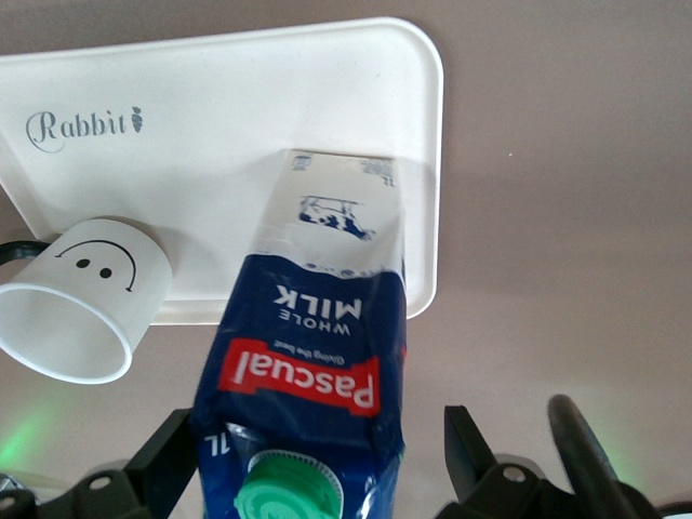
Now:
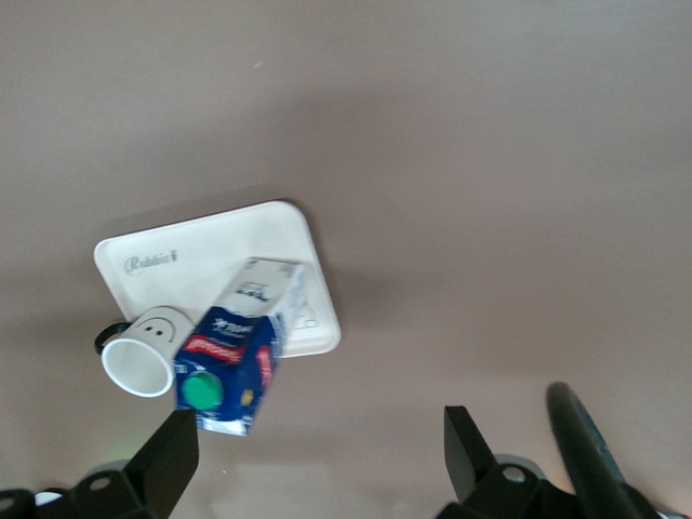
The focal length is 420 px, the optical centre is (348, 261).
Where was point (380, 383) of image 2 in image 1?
[463, 363]
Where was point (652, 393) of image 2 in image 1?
out of view
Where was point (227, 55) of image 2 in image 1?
out of view
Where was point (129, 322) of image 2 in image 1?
[40, 242]
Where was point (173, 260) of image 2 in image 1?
[134, 128]
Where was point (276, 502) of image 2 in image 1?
hidden
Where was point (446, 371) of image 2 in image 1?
[570, 355]
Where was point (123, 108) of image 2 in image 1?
out of view
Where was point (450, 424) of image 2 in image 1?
on the gripper
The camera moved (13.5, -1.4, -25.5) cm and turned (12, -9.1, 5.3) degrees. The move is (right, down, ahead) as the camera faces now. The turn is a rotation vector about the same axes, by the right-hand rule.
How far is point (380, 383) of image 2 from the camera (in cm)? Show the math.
Same point in image 1: (463, 363)
Lens distortion: small
With the camera's turn undone = (463, 363) rotated by (-12, 9.1, -5.3) degrees = (566, 456)
Disparity in x = 566 - 380 = 186 px
Pixels from centre = 566 - 348 = 218 px
Depth = (focal length * move right - pixels from centre * move ahead) / disparity = (420 * 13.5 - 218 * (-25.5)) / 186 = (5670 - (-5559)) / 186 = 11229 / 186 = 60.4 cm
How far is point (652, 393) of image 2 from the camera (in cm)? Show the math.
Same point in image 1: out of view, so can't triangulate
Depth by eye ~ 53.5 cm
